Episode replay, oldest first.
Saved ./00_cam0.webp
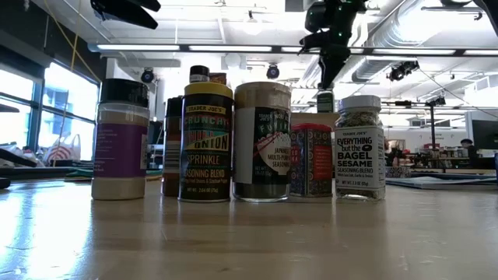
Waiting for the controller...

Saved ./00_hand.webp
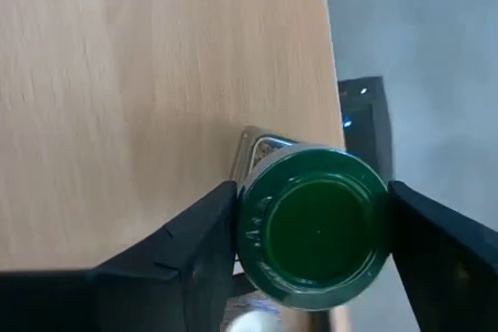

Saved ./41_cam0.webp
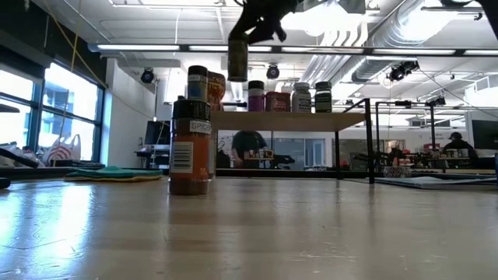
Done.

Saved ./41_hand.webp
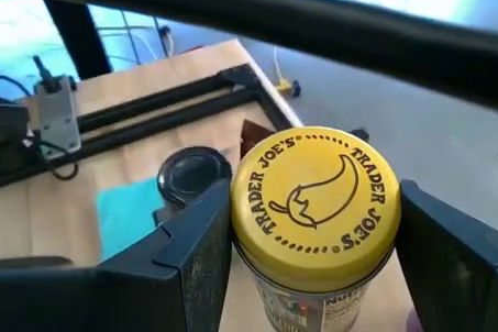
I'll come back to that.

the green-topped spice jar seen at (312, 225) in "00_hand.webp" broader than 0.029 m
yes
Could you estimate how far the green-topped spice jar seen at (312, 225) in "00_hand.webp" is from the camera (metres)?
around 0.094 m
